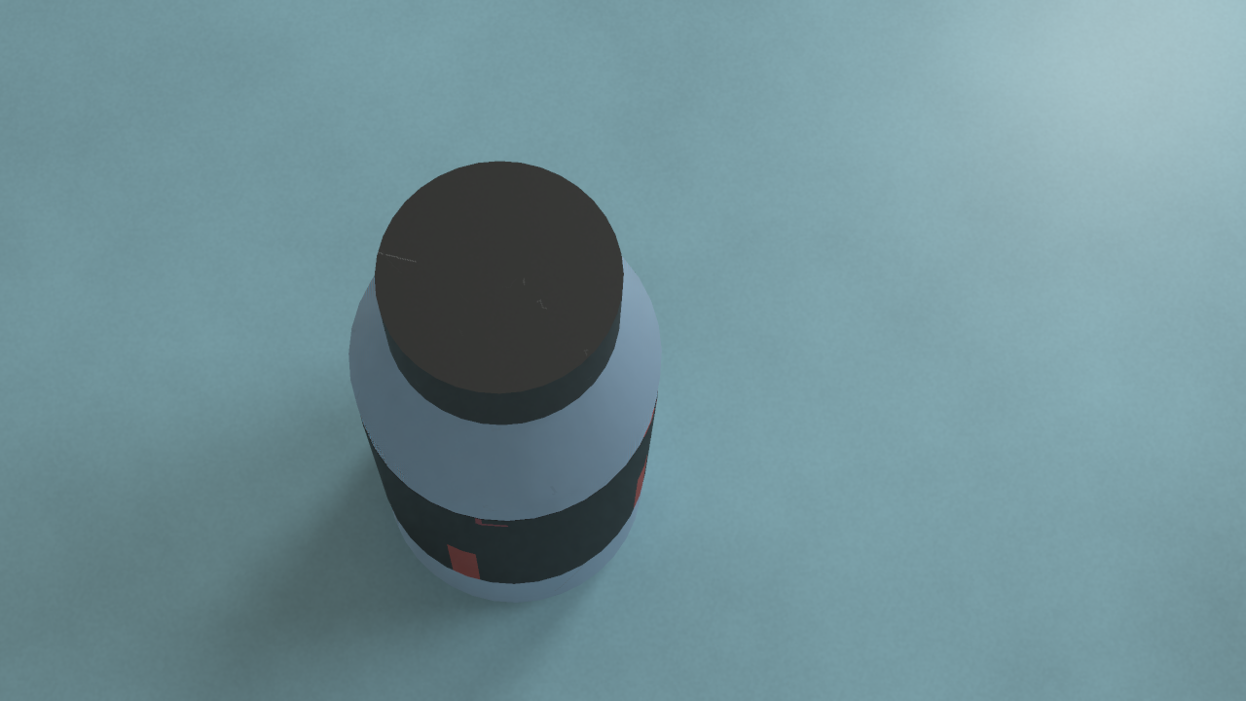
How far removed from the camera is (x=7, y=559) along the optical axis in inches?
12.38

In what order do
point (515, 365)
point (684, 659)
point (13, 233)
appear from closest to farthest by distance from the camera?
point (515, 365)
point (684, 659)
point (13, 233)

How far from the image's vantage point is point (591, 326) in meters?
0.23

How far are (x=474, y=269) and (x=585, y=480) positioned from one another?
0.120ft

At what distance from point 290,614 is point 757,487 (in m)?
0.08

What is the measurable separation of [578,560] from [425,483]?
0.163ft

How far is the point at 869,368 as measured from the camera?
0.33m

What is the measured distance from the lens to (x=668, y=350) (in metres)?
0.33

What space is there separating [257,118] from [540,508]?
0.382 feet

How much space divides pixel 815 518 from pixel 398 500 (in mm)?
76

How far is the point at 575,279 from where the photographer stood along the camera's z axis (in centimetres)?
23.3

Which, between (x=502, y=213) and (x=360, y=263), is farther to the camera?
(x=360, y=263)

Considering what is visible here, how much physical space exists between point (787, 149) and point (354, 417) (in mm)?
89

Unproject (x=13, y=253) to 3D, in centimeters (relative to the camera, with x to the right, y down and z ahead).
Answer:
(-10.5, -1.7, 33.2)

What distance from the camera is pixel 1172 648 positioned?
1.036 ft

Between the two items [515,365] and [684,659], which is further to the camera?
[684,659]

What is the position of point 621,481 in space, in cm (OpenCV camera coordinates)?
(0.0, 1.8, 27.1)

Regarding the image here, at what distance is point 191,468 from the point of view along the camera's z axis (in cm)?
32.0

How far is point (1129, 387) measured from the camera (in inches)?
13.00

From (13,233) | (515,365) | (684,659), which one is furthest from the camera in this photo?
(13,233)

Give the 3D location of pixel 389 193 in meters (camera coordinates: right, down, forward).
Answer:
(-0.041, -0.027, 0.337)

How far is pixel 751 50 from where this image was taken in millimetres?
349

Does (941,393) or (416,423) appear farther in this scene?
(941,393)
